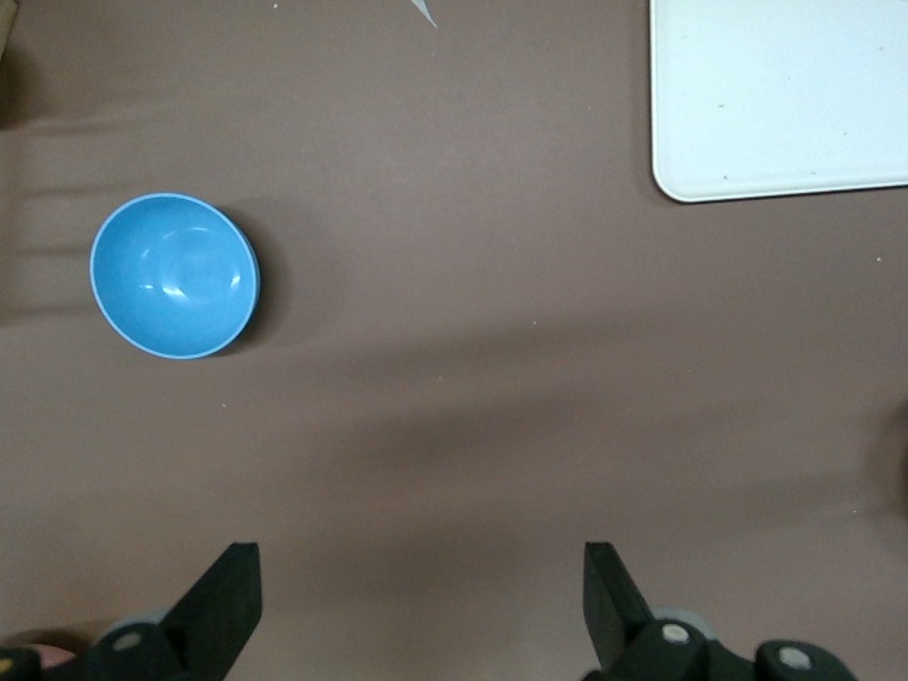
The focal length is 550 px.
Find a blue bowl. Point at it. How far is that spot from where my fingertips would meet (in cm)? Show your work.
Where the fingertips would meet: pixel (424, 554), depth ≈ 16.4 cm
Blue bowl: pixel (175, 270), depth ≈ 48.0 cm
Forward = object depth - fingertip depth = 48.0 - 16.4 = 31.6 cm
Right of the fingertips ≈ -23.9 cm
Down from the fingertips ≈ -13.0 cm
Straight-line distance = √(forward² + right² + down²) = √(31.6² + (-23.9)² + (-13.0)²) = 41.7 cm
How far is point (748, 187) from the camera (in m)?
0.482
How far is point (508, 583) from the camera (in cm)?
55.5
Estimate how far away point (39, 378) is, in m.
0.510
